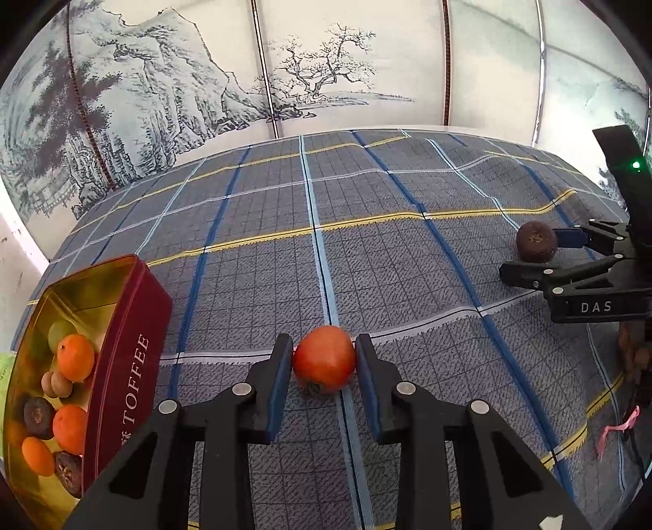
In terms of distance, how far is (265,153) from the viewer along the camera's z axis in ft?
1.29

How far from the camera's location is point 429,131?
441 millimetres

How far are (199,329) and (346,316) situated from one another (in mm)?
101

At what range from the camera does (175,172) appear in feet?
1.38

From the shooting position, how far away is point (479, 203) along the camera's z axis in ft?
0.76

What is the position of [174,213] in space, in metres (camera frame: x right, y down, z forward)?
(-0.199, -0.085, 0.283)

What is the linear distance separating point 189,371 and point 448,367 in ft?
0.51

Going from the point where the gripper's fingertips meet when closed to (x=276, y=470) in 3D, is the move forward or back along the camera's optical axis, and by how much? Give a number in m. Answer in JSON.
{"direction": "back", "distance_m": 0.036}

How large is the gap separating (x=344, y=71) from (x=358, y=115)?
0.423 feet

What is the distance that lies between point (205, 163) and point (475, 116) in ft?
2.54

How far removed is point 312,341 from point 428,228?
15.3cm

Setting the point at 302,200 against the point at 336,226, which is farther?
the point at 302,200

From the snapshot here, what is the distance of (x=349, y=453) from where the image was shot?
9.9 centimetres

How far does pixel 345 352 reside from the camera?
110 mm

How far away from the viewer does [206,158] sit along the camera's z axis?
44.1 centimetres

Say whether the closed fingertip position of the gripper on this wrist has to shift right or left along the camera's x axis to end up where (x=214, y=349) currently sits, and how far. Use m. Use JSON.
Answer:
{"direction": "left", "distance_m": 0.070}

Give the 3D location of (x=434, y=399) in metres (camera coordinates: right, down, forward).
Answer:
(0.036, 0.040, 0.069)

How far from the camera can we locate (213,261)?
203 mm

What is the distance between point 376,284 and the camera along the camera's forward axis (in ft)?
0.56

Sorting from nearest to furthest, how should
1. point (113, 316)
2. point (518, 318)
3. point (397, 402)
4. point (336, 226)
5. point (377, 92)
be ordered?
point (397, 402) < point (113, 316) < point (518, 318) < point (336, 226) < point (377, 92)

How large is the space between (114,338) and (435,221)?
0.856ft

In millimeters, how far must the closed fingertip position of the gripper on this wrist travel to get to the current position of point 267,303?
55

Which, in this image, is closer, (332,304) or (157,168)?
(332,304)

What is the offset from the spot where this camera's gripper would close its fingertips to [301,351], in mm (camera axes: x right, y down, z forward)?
(-10, -1, -20)

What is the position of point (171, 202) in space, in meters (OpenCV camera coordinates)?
(-0.227, -0.111, 0.310)

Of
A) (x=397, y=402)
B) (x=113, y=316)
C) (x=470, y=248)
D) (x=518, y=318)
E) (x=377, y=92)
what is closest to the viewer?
(x=397, y=402)

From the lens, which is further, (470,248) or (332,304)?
(470,248)
